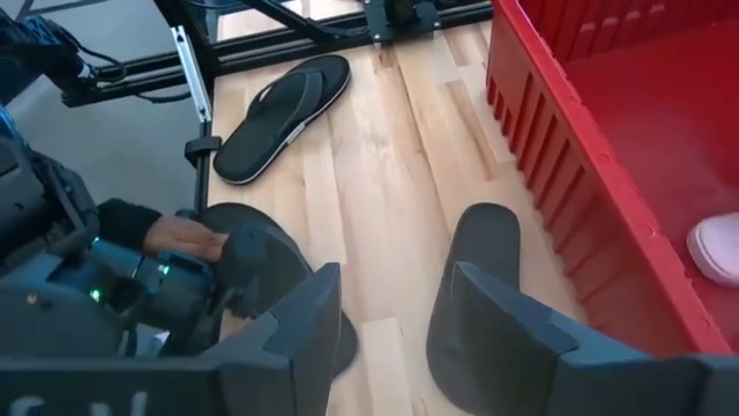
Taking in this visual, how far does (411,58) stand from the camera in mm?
654

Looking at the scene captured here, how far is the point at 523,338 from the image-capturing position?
6.9cm

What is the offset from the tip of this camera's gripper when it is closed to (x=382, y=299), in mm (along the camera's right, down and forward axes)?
(9, 91, 348)

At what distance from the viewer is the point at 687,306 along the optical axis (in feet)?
0.739

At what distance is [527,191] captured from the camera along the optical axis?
0.502m

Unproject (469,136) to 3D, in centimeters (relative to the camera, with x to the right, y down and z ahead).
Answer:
(15.3, -10.9, 55.8)

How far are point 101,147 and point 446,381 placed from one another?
2.102 m

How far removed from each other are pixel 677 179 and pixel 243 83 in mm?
680

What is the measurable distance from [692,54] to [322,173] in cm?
58.9

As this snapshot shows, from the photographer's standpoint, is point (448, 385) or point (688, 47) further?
point (688, 47)

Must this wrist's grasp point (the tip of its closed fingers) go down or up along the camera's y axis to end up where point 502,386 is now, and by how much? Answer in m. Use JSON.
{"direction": "down", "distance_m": 0.018}

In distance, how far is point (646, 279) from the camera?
256 mm

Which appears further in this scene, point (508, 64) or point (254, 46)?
point (254, 46)

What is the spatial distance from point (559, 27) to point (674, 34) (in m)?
0.212

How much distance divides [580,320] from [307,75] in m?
0.507

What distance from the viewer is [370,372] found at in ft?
1.374

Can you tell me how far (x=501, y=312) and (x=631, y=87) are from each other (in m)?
0.632

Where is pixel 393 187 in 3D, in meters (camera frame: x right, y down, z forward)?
(0.037, -0.032, 0.533)

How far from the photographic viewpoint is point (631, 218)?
25.6 cm

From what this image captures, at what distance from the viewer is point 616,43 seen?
1.874ft

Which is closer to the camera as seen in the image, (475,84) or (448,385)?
(448,385)

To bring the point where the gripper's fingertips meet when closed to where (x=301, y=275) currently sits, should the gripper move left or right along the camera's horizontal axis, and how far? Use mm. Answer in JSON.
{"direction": "left", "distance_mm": 91}

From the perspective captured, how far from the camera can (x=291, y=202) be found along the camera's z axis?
1.777 feet

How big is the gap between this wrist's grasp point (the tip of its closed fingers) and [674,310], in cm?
21.8

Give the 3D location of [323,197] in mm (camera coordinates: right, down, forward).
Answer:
(-62, -19, 539)

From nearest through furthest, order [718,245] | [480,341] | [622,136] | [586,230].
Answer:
1. [480,341]
2. [586,230]
3. [718,245]
4. [622,136]

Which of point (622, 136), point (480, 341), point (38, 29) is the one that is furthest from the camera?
point (38, 29)
